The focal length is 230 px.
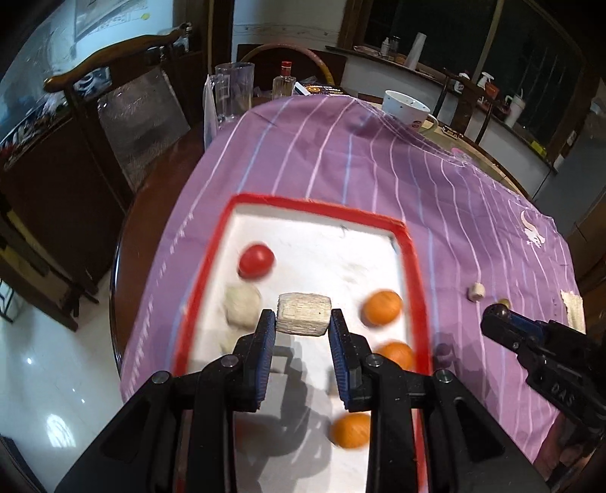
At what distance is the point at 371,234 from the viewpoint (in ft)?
0.878

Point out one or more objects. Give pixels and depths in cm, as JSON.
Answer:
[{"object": "red-rimmed tray", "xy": [411, 266], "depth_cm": 22.6}, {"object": "pale block", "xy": [303, 314], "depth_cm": 11.2}]

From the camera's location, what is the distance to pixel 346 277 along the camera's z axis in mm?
232

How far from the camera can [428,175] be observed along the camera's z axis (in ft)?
1.237

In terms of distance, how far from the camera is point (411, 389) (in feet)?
0.212

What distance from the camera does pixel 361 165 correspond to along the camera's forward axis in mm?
310

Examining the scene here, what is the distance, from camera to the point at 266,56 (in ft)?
3.838

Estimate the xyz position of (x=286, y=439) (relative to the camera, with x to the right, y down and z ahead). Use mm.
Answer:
(-13, 147, 142)

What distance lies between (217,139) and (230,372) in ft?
0.993

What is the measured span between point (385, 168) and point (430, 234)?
0.133 m

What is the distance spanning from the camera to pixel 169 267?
21.3 centimetres

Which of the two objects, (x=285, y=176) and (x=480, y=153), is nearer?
(x=285, y=176)

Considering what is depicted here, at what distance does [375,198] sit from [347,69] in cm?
143.9

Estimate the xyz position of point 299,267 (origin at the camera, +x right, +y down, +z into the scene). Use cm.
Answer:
(-0.3, 1.2, 23.1)

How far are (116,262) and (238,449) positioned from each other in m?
0.262

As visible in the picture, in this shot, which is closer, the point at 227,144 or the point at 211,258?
the point at 211,258

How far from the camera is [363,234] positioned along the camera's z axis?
0.874 ft

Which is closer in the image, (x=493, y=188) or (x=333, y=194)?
(x=333, y=194)
